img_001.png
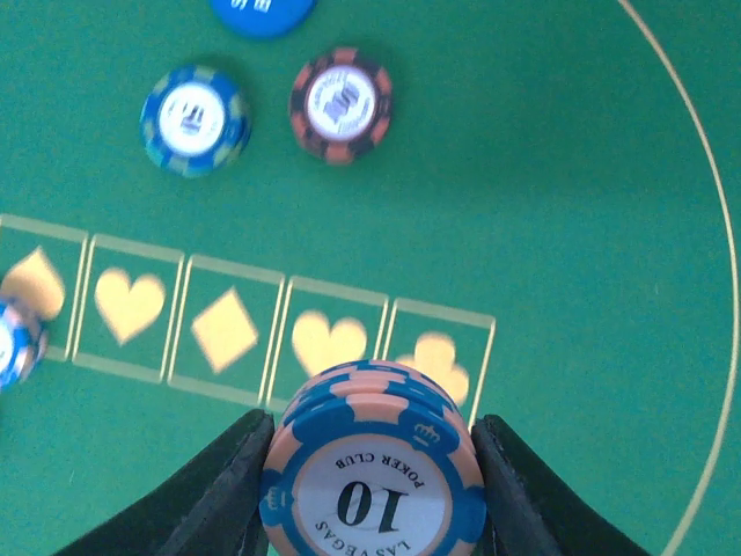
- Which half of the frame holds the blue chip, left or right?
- Left
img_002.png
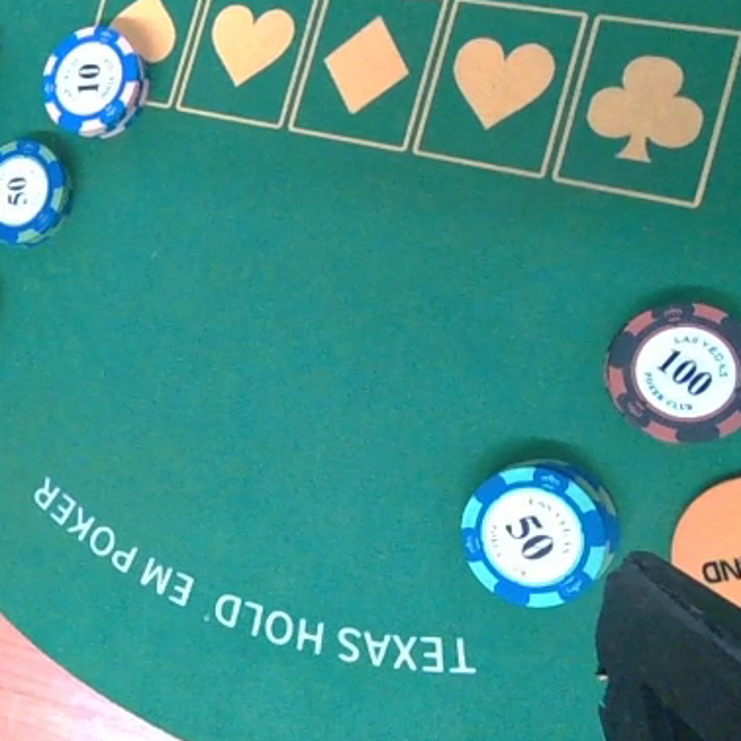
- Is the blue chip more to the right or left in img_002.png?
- Right
